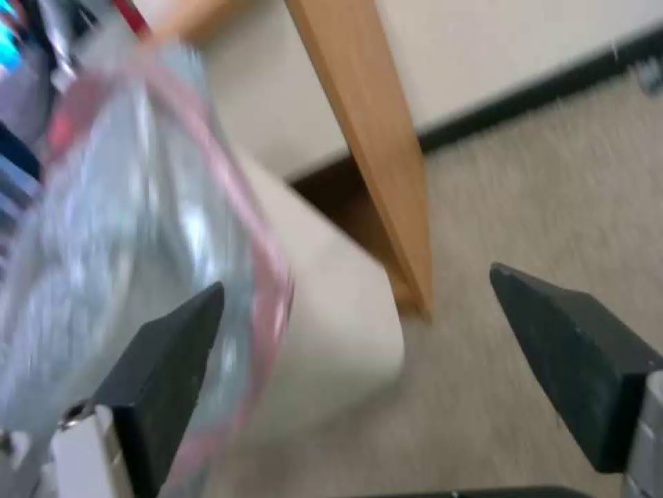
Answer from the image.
(1) How far from the camera would you say pixel [407, 279] is? [meters] Number only.
Solution: 0.495
